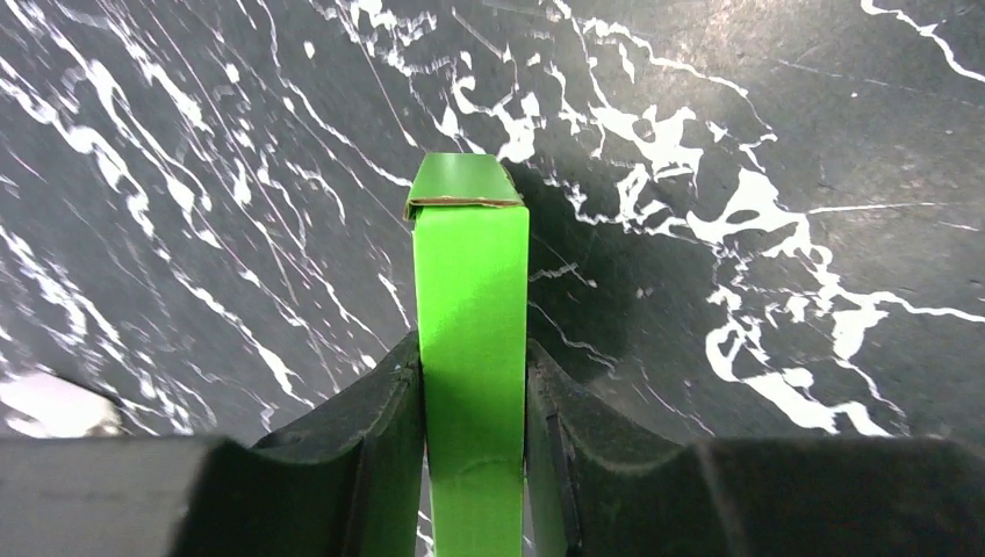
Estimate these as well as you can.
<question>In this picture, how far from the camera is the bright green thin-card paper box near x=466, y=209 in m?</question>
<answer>Measured from the camera, the bright green thin-card paper box near x=466, y=209 is 0.106 m away.</answer>
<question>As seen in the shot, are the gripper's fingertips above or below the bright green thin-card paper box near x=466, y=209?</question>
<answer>In the shot, the gripper's fingertips are below the bright green thin-card paper box near x=466, y=209.</answer>
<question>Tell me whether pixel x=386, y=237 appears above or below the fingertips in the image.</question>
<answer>Pixel x=386, y=237 appears above the fingertips in the image.</answer>
